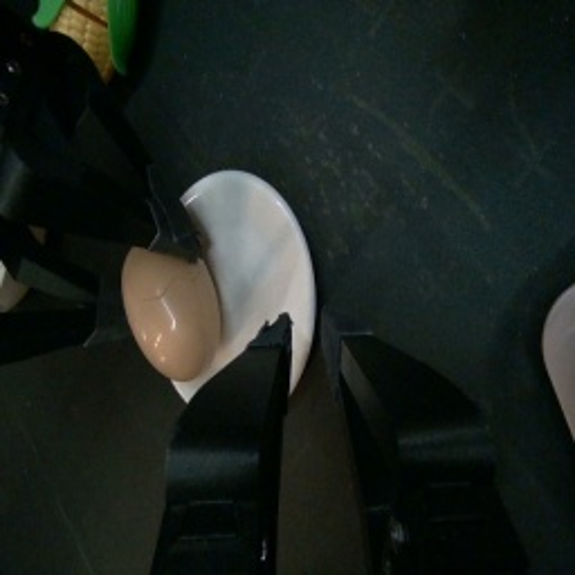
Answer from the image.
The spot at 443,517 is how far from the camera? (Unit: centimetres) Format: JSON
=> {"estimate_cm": 6.7}
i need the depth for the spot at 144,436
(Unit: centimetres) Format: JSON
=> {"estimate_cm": 22.3}
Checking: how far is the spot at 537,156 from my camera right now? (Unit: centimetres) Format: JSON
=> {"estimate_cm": 13.6}
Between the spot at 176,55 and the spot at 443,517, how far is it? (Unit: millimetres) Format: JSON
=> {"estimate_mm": 221}
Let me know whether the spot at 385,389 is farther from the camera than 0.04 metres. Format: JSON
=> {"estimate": true}
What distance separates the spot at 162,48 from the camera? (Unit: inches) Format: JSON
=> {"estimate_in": 8.4}
